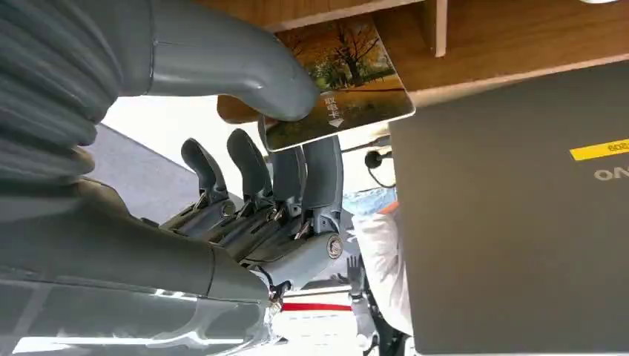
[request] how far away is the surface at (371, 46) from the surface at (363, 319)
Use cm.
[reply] 177.3
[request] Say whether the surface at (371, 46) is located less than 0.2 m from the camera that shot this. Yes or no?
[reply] yes
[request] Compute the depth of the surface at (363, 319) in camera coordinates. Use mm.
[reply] 1705
